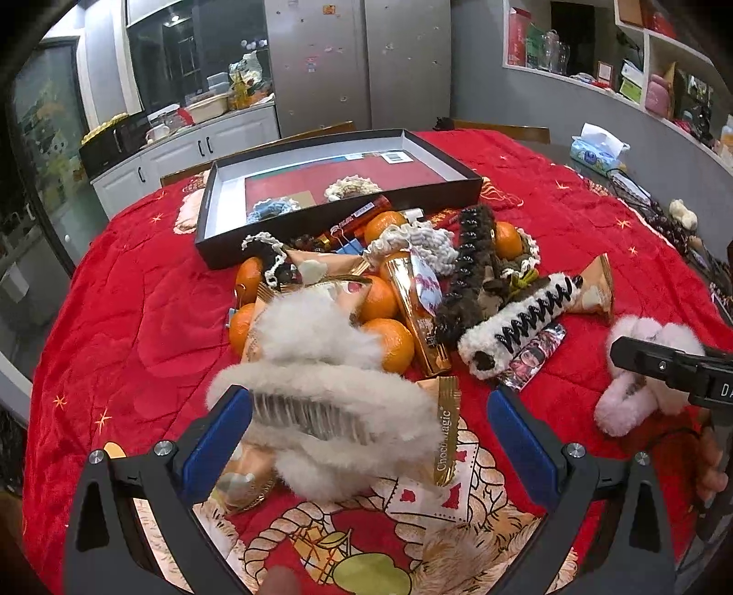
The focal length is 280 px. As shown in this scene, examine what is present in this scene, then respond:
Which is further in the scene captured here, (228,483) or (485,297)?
(485,297)

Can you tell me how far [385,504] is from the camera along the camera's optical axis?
0.383ft

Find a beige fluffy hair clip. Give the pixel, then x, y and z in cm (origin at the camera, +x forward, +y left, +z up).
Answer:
(335, 403), at (9.2, 1.1, -3.3)

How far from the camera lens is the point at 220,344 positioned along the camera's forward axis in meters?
0.190

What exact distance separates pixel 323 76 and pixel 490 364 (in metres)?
1.360

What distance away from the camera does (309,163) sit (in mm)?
375

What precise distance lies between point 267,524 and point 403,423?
0.108m

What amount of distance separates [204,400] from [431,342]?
0.156m

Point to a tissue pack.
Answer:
(596, 154)

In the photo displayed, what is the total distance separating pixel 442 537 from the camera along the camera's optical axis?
103 mm

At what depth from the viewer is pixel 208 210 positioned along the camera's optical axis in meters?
0.275

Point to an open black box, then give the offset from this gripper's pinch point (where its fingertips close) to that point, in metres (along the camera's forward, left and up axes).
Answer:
[431, 151], offset (0.229, -0.093, 0.262)

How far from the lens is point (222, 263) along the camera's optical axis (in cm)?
24.3

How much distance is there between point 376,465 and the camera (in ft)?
0.277

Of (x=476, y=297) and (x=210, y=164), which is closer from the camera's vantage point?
(x=476, y=297)

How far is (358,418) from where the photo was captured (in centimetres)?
8.6

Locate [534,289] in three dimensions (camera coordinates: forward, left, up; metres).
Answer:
(0.180, -0.122, 0.013)

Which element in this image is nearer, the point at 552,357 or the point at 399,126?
the point at 552,357

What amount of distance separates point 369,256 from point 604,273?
20.1 centimetres

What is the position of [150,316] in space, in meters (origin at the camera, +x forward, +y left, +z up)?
(0.212, 0.209, -0.009)
